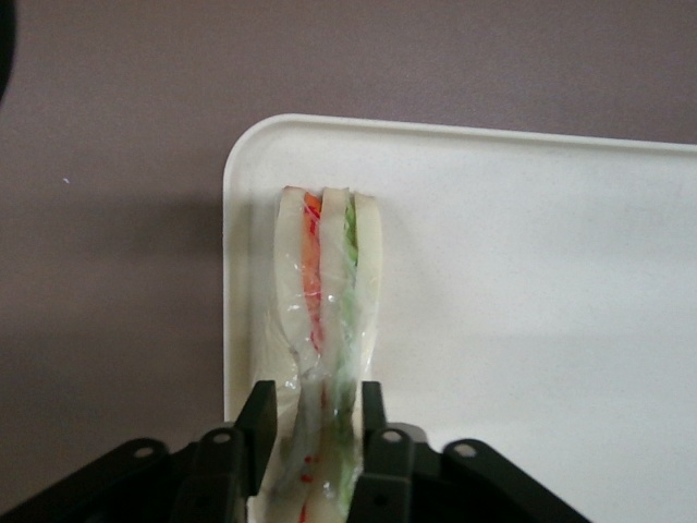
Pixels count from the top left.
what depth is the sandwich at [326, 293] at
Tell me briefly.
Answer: Maybe 16 centimetres.
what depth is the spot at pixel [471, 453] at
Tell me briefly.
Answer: Roughly 11 centimetres from the viewpoint.
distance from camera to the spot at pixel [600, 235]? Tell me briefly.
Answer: Estimated at 23 centimetres.
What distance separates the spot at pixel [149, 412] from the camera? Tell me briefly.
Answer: The camera is 25 centimetres from the spot at pixel [149, 412].
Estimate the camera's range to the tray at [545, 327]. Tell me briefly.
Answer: It's roughly 24 centimetres from the lens.
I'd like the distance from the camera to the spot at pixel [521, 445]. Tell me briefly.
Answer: Close to 25 centimetres.
